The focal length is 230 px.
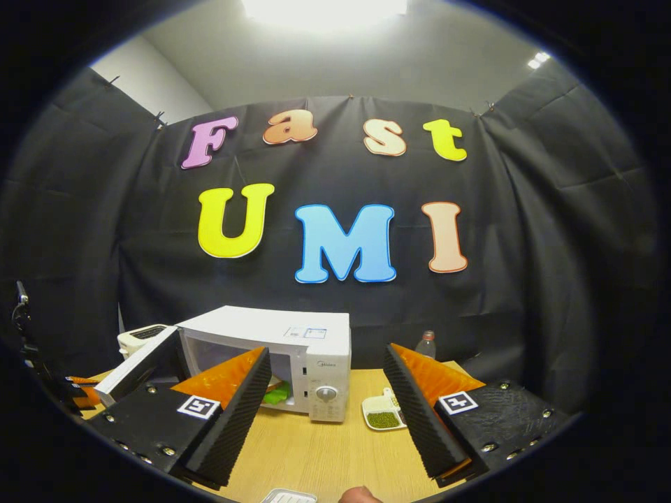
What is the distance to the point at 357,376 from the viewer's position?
0.610m

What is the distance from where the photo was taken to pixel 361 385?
544mm

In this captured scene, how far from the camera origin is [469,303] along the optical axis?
0.707 m

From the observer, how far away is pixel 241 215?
0.753 m

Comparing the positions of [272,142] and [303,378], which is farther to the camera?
[272,142]

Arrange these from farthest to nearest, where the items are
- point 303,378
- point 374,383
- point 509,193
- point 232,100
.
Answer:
1. point 232,100
2. point 509,193
3. point 374,383
4. point 303,378

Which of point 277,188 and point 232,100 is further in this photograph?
point 232,100

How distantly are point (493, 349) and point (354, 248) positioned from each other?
73.5cm

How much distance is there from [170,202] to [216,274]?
17.46 inches

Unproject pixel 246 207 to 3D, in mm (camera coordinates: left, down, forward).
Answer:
(325, -187, 757)

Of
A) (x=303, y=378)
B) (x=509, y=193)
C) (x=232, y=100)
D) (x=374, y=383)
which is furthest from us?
(x=232, y=100)

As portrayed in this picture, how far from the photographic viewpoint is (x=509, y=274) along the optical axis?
666 mm

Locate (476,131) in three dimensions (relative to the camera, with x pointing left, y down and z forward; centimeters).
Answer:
(-69.3, -66.1, 77.3)

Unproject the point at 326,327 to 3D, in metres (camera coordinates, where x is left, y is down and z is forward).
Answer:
(0.021, 0.203, 0.498)

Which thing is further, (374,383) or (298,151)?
(298,151)

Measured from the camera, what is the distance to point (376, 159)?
0.783 meters

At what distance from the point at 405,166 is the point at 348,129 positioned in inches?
11.61

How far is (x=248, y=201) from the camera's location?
75.5 cm

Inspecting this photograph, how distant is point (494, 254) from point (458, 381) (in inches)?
32.64

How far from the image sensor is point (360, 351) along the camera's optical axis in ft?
2.315

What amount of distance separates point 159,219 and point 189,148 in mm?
399

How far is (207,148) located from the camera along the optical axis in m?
0.786

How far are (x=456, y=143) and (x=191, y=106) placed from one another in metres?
2.312
